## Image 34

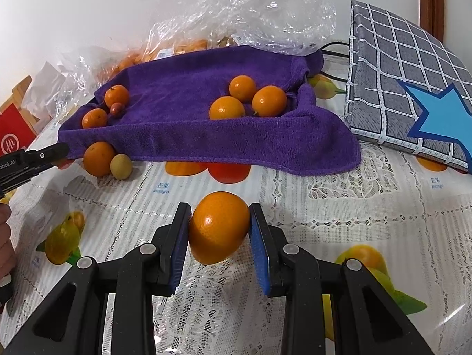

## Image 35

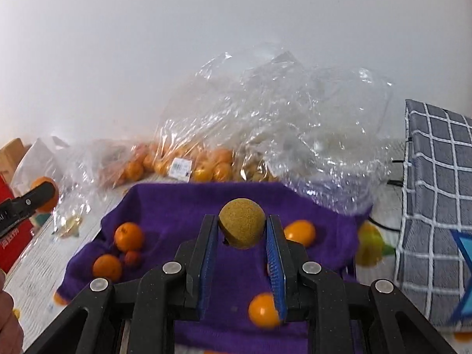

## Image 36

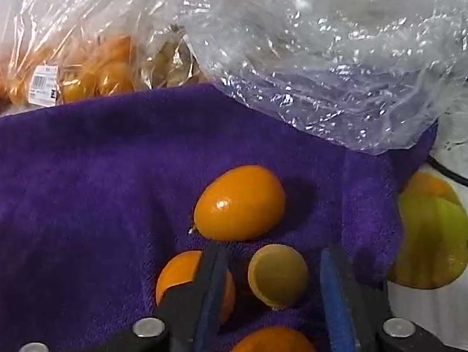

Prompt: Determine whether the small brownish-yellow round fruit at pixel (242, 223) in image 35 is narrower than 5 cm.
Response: yep

